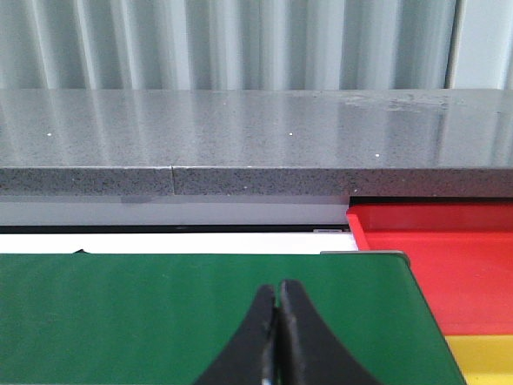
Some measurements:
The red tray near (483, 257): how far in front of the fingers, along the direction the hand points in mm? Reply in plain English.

To be level with the red tray near (483, 257), the gripper must still advance 336 mm.

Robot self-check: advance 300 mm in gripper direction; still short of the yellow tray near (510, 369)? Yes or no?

No

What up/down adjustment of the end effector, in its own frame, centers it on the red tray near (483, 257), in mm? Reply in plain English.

The TCP, moving up or down in the gripper's own frame to center on the red tray near (483, 257), needs to go 164 mm down.

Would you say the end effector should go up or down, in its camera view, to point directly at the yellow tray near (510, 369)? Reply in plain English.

In image space, the end effector points at the yellow tray near (510, 369) after moving down.

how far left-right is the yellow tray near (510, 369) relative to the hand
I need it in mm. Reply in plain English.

The left-right offset of the yellow tray near (510, 369) with respect to the end effector is 180 mm to the right.

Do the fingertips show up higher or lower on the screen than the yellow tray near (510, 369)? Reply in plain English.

The fingertips are higher in the image.

